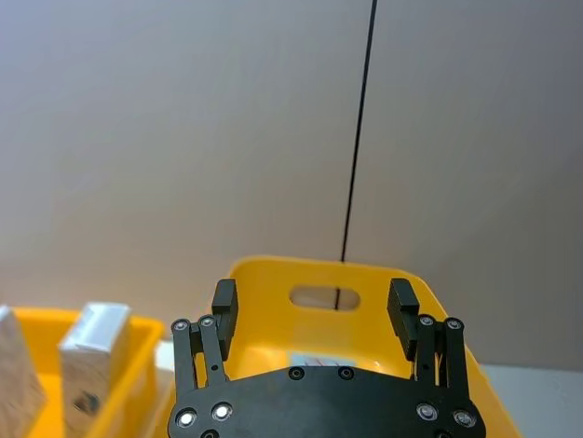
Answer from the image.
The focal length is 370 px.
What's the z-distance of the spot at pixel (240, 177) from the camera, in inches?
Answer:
15.0 in
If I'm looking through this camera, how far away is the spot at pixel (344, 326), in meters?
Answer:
0.424 m
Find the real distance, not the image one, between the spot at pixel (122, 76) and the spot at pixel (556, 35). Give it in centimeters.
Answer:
40.8 cm
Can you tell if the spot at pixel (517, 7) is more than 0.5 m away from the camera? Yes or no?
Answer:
No
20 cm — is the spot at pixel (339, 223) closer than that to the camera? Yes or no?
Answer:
No
